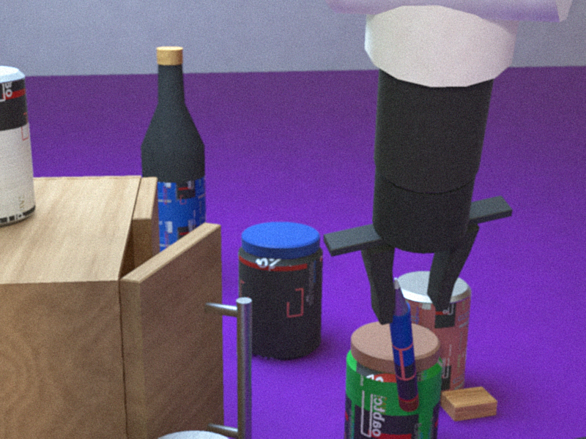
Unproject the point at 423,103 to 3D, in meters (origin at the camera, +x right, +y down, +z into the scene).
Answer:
(0.064, -0.056, 0.407)

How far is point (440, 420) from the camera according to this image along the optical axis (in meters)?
0.768

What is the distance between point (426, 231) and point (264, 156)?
1.321 meters

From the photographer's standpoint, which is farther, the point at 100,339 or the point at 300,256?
the point at 300,256

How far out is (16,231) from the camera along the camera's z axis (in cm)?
60.5

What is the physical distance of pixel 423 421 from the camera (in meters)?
0.675

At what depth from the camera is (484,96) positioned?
414 millimetres

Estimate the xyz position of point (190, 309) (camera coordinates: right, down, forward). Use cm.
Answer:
(-7.2, 6.4, 59.2)

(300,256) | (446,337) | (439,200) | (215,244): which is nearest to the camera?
(439,200)

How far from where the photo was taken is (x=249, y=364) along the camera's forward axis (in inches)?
24.25

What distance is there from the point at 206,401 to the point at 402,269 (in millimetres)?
547

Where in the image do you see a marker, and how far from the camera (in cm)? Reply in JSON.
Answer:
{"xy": [403, 352], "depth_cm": 56.0}

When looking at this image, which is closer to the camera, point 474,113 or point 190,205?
point 474,113

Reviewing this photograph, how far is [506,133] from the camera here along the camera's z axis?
2028 millimetres

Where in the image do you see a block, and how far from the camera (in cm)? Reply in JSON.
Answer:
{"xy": [468, 404], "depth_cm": 76.4}

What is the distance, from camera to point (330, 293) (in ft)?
3.452

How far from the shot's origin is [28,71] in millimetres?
2872

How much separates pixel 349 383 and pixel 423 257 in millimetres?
519
